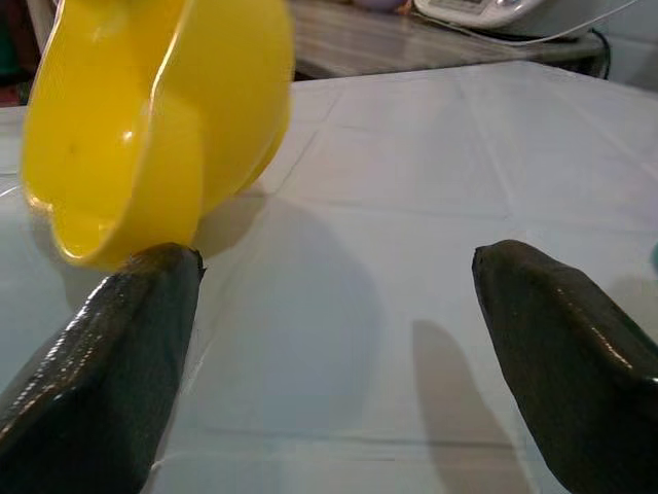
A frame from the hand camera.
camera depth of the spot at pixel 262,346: 119 millimetres
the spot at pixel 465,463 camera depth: 96 millimetres
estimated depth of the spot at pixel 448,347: 125 millimetres
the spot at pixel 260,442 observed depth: 95 millimetres
